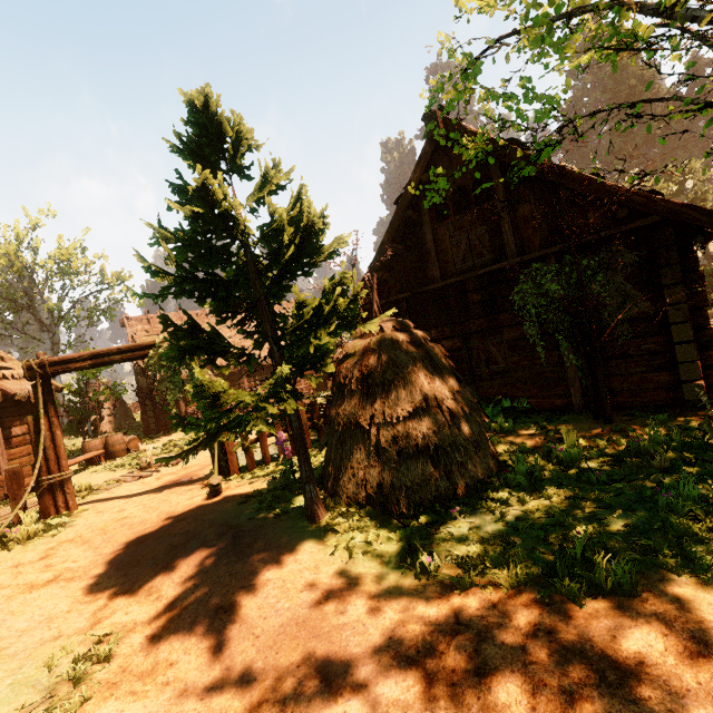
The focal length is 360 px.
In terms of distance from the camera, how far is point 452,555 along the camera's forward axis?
13.8ft

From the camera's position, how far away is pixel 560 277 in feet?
26.2

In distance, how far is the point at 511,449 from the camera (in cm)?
671

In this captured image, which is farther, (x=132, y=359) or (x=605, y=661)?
(x=132, y=359)

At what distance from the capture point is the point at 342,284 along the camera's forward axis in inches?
189

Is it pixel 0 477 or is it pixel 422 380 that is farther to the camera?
pixel 0 477

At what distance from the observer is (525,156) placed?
8.00m

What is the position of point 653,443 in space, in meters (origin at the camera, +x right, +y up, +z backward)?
(4.58, -1.35, -5.50)

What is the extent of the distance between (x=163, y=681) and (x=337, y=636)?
1752mm

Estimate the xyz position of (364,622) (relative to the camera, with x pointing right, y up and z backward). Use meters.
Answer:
(0.08, -2.68, -3.60)

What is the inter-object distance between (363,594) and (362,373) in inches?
125

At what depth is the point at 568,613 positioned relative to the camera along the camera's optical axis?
3.18m

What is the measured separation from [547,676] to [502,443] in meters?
4.66

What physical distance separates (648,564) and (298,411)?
174 inches

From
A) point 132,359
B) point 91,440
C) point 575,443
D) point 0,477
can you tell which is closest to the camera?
point 575,443

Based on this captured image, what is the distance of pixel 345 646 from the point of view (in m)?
3.35

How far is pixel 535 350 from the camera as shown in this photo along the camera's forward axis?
8.61 m

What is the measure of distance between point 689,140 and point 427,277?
193ft

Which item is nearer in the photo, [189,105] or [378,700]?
[378,700]

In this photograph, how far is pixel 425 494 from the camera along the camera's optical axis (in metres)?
5.35

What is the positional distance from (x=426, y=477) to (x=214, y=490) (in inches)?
176

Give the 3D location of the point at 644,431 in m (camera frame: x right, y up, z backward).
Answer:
(5.26, -1.37, -6.51)

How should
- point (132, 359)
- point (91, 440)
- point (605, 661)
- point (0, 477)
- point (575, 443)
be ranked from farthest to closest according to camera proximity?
point (91, 440) > point (0, 477) > point (132, 359) > point (575, 443) > point (605, 661)
